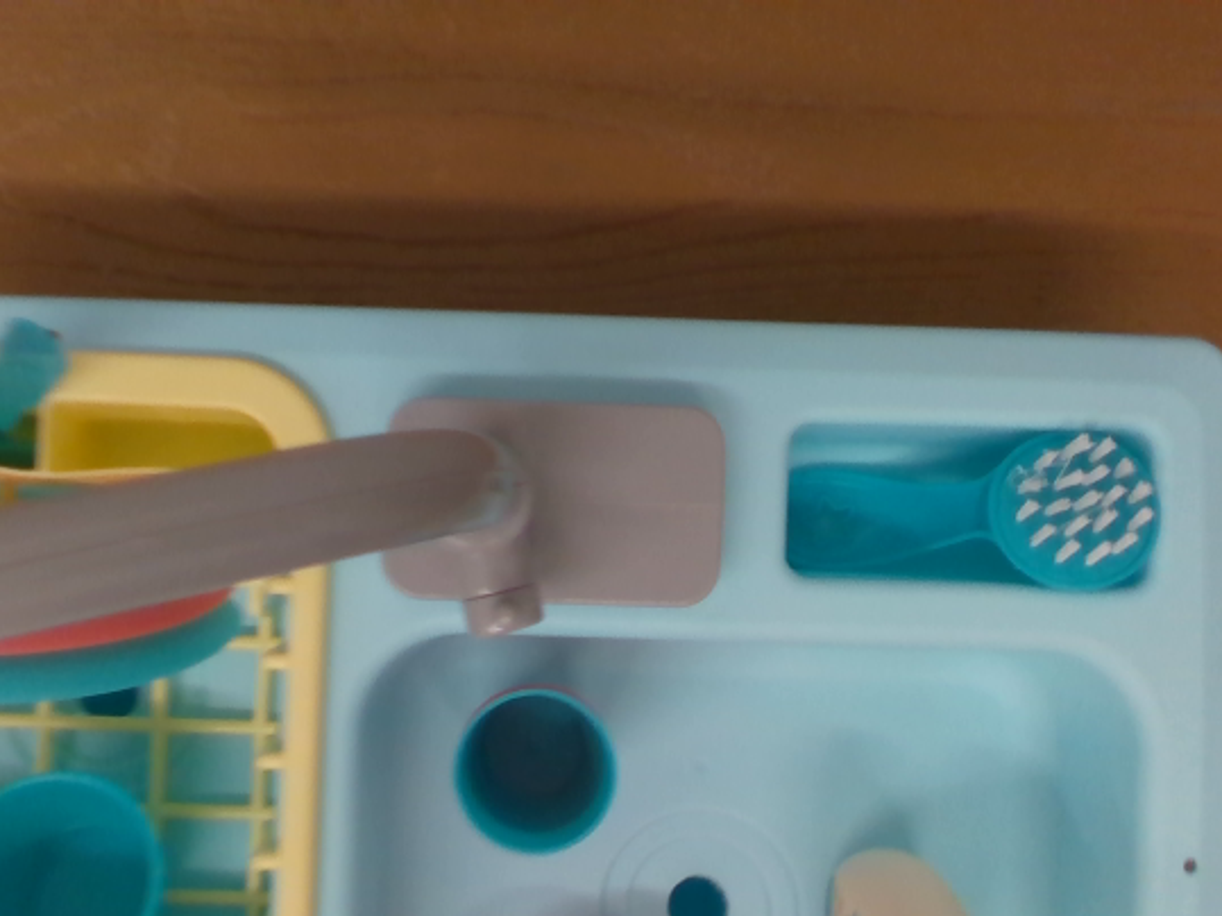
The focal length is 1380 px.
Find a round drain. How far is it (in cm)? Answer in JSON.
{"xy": [697, 905], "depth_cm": 41.4}
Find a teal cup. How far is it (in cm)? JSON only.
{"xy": [536, 772], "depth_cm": 40.2}
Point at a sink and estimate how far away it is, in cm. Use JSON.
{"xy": [771, 681], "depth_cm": 41.2}
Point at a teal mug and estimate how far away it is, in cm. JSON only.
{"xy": [46, 889], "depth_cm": 40.6}
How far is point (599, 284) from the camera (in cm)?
45.5
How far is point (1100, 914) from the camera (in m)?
0.373
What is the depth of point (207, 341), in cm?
35.6
